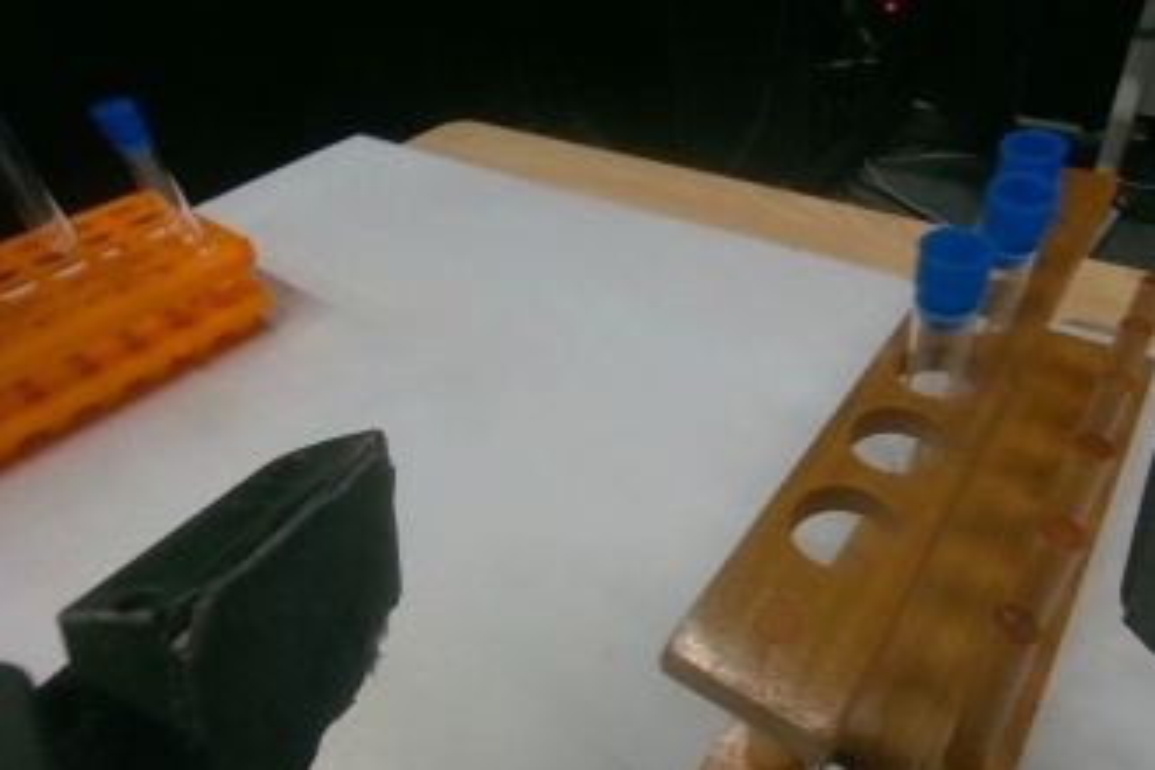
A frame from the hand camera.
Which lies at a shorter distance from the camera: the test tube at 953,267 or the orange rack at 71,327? The test tube is in front.
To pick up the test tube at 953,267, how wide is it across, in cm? It measures about 1.3 cm.
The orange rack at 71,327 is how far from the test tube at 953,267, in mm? That's roughly 364 mm.
